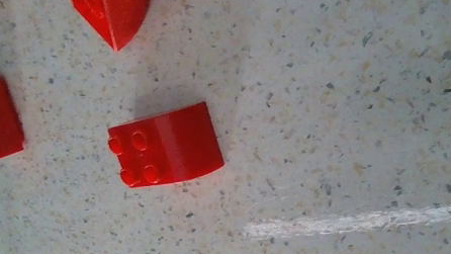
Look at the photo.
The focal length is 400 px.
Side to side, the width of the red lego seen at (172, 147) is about 31 millimetres.
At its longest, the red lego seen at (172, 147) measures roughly 49 millimetres.
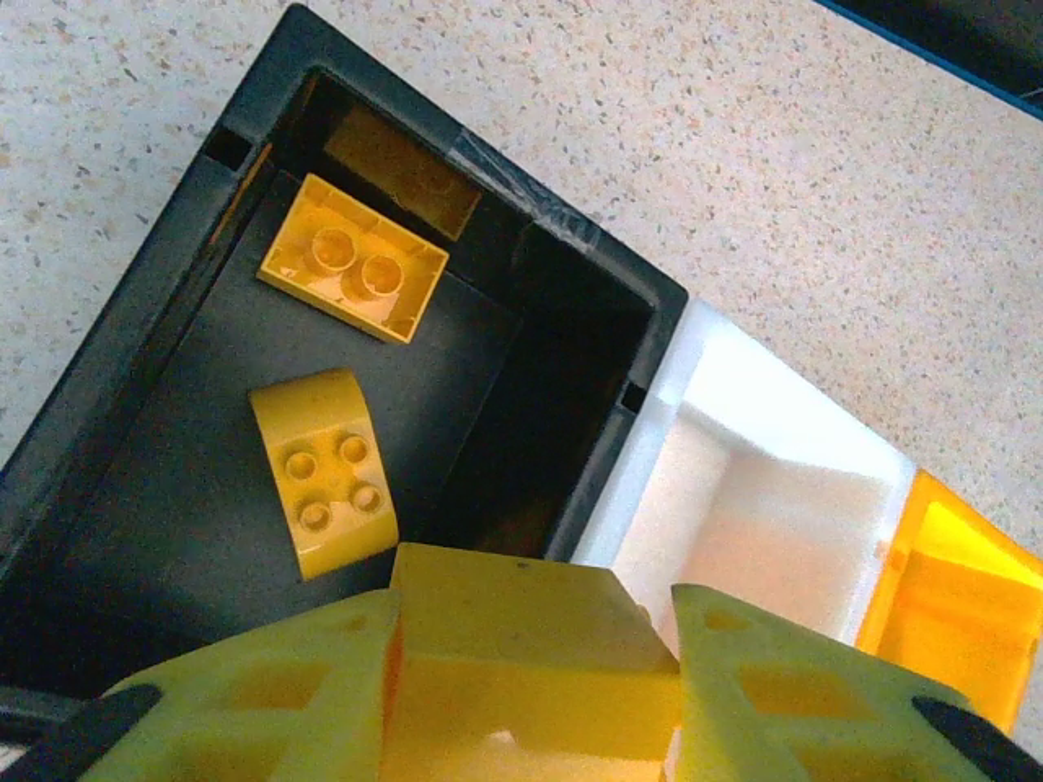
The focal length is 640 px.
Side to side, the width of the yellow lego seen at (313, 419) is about 28 millimetres.
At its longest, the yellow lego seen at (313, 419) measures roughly 54 millimetres.
